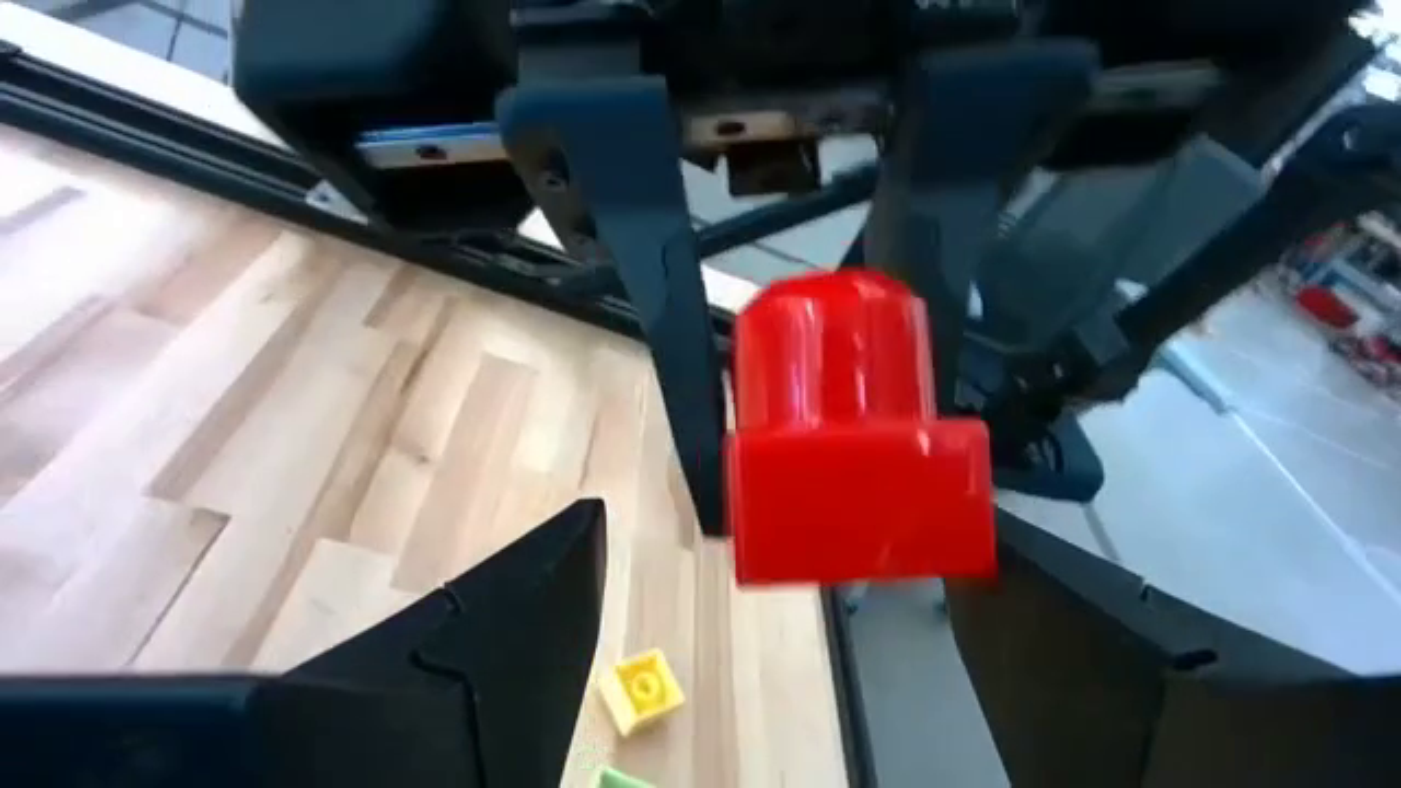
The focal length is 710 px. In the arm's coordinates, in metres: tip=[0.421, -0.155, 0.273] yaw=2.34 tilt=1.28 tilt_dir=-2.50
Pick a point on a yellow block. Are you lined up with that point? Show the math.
Yellow block: at (640, 688)
Spot straight below the gripper: (772, 524)
Offset right in the image ≈ 0.065 m, after correcting for the viewing angle (in raw pixels, the point is left of the landing spot)
Offset up in the image ≈ 0.126 m, after correcting for the viewing angle (in raw pixels, the point is below the landing spot)
Image right, in the arm's axes = (cos(yaw), sin(yaw)) = (cos(2.34), sin(2.34)) = (-0.696, 0.718)
Image up, in the arm's axes = (-sin(yaw), cos(yaw)) = (-0.718, -0.696)
Move = offset right × image right + offset up × image up = 0.065 × (-0.696, 0.718) + 0.126 × (-0.718, -0.696) = (-0.136, -0.041) m
Goal = tip + move = (0.421, -0.155) + (-0.136, -0.041) = (0.285, -0.196) m
Distance to move = √((-0.136)² + (-0.041)²) = 0.142 m
Lined up (within 0.02 m)? 0.142 ≥ 0.02, so no
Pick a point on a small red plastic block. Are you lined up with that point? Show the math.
Small red plastic block: at (859, 473)
Spot straight below the gripper: (772, 524)
Offset right in the image ≈ -0.003 m
Offset up in the image ≈ -0.015 m, after correcting for the viewing angle (in raw pixels, the point is above the landing spot)
Image right, in the arm's axes = (cos(yaw), sin(yaw)) = (cos(2.34), sin(2.34)) = (-0.696, 0.718)
Image up, in the arm's axes = (-sin(yaw), cos(yaw)) = (-0.718, -0.696)
Move = offset right × image right + offset up × image up = -0.003 × (-0.696, 0.718) + (-0.015) × (-0.718, -0.696) = (0.013, 0.008) m
Goal = tip + move = (0.421, -0.155) + (0.013, 0.008) = (0.434, -0.147) m
Distance to move = √(0.013² + 0.008²) = 0.015 m
Lined up (within 0.02 m)? 0.015 < 0.02, so yes
